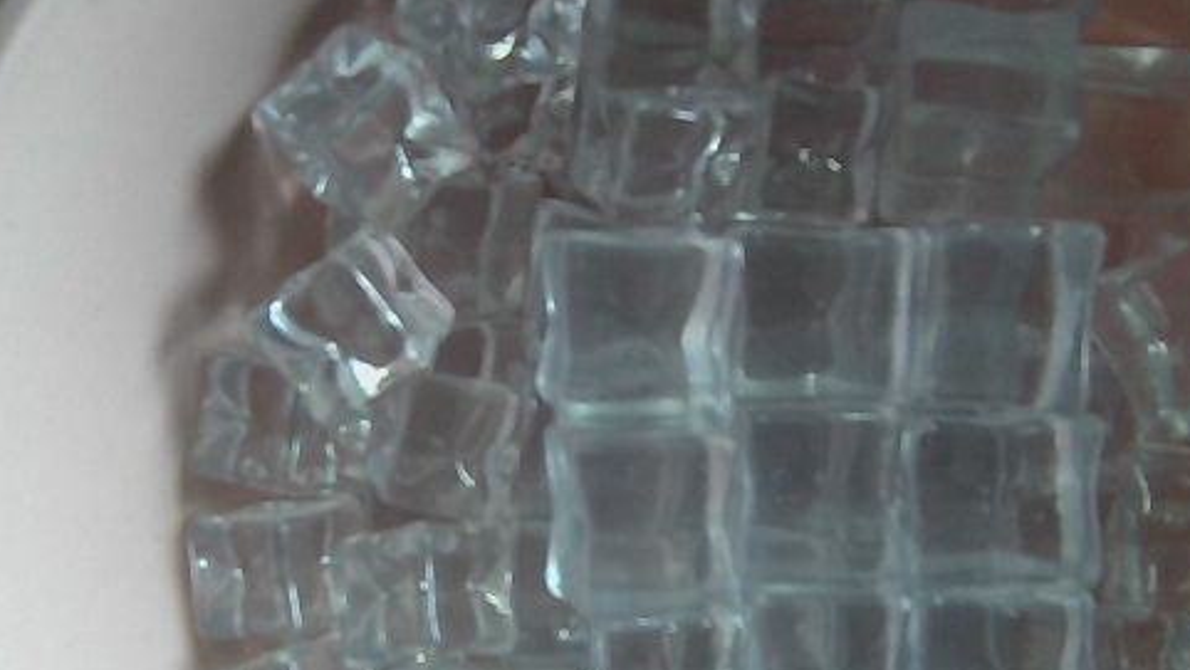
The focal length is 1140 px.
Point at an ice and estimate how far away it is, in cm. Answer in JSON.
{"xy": [261, 569], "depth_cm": 15.8}
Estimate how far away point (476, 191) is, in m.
0.152
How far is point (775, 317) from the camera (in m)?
0.150
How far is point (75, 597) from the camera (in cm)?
13.5
